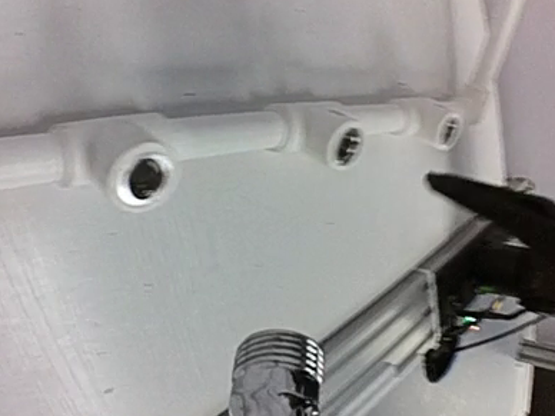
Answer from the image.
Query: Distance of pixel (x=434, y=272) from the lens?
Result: 0.507 m from the camera.
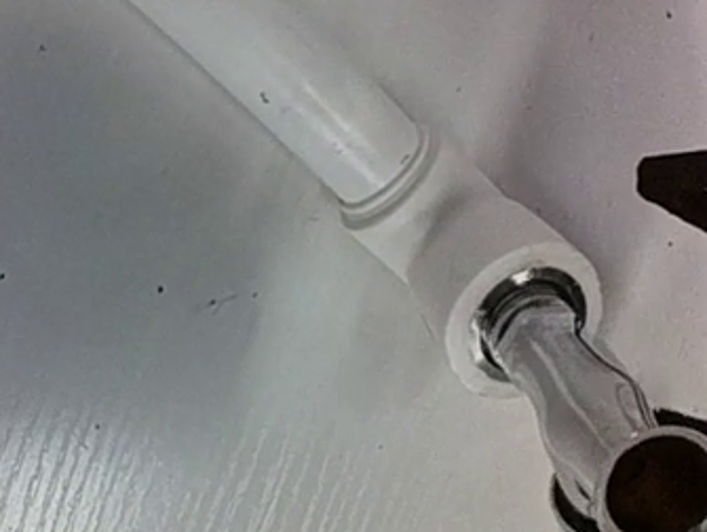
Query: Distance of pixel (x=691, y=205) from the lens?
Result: 0.191 m from the camera.
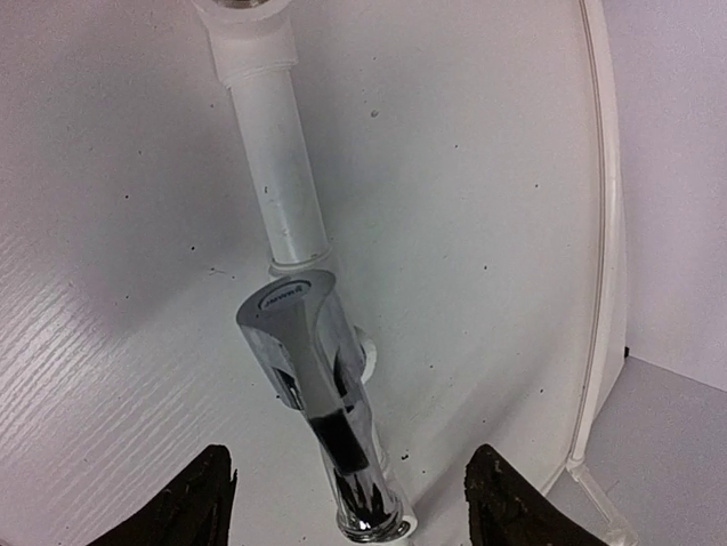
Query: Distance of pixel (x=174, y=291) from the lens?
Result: 0.160 m from the camera.
